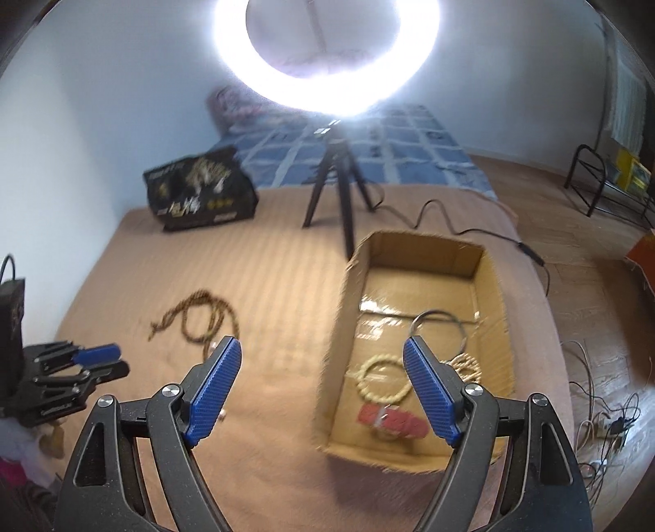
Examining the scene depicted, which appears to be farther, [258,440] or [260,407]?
[260,407]

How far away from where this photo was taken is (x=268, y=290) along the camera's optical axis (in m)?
0.36

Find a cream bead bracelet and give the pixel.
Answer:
(383, 379)

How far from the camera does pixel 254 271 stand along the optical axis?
38.8 cm

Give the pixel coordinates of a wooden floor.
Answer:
(594, 311)

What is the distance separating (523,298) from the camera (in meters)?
0.29

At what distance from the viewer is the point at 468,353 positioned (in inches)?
9.79

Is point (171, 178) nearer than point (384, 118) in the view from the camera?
Yes

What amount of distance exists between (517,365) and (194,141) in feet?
3.96

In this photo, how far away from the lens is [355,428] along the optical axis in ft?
0.71

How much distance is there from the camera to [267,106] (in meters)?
0.90

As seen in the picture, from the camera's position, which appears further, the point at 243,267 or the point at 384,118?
the point at 384,118

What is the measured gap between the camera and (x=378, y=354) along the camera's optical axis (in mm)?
270

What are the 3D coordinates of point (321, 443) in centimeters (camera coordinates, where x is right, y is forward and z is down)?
(-0.1, 17.5, 14.4)

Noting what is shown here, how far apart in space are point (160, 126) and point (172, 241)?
0.55 meters

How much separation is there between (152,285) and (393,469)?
0.47m

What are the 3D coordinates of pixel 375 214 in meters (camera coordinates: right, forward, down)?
(0.097, 0.449, -0.106)

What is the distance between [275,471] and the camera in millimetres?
197

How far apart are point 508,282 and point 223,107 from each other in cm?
118.7
